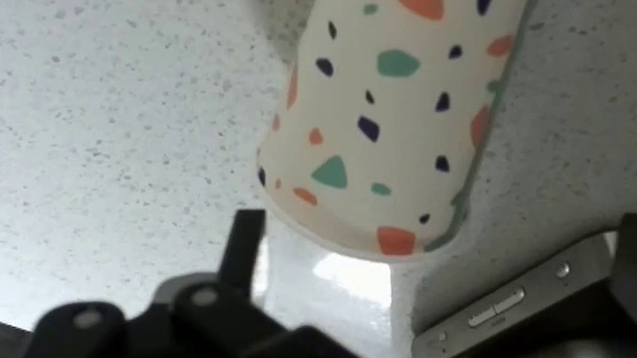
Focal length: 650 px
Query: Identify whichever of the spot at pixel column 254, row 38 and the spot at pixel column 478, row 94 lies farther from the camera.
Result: the spot at pixel column 254, row 38
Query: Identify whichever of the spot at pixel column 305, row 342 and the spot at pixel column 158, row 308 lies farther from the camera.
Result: the spot at pixel column 158, row 308
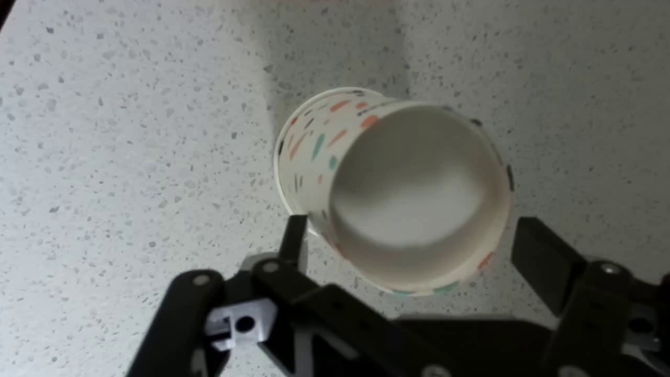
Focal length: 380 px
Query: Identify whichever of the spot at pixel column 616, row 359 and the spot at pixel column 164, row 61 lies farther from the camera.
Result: the spot at pixel column 164, row 61
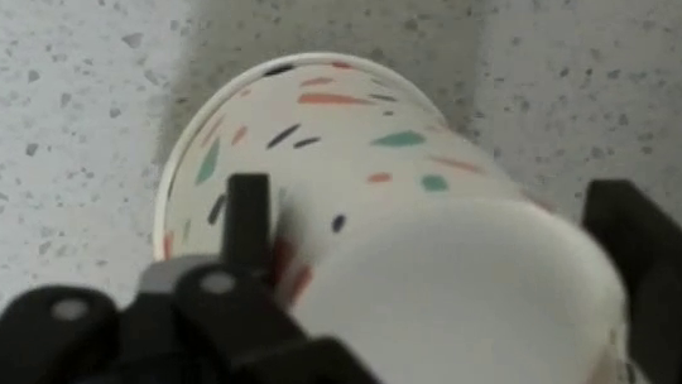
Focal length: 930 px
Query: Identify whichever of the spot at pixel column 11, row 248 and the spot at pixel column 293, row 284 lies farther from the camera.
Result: the spot at pixel column 11, row 248
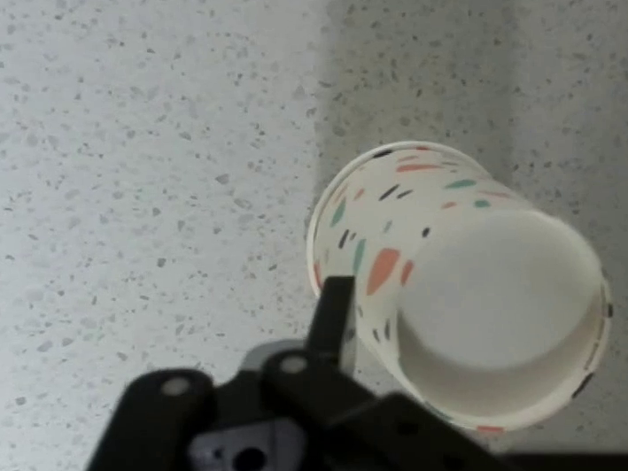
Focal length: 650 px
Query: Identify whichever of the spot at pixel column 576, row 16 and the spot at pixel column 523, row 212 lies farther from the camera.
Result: the spot at pixel column 576, row 16
